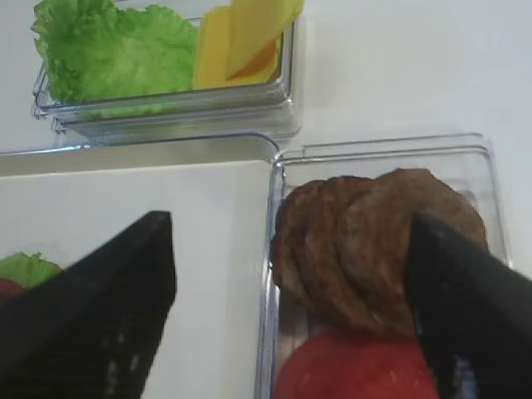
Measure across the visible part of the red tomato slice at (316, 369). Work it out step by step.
Physical span ≈ 2.9 cm
Opposite edges: (291, 355), (338, 382)
Span in the image = √((338 - 291)² + (382 - 355)²) = 54 px
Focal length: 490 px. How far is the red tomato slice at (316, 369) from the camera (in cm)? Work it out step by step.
Distance = focal length × physical span / span in the image = 490 × 2.9 / 54 = 26.3 cm
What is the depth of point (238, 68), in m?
0.364
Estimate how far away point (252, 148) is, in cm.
36.6
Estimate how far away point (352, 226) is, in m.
0.263
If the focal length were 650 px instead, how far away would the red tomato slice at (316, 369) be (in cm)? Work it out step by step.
Distance = focal length × physical span / span in the image = 650 × 2.9 / 54 = 34.9 cm
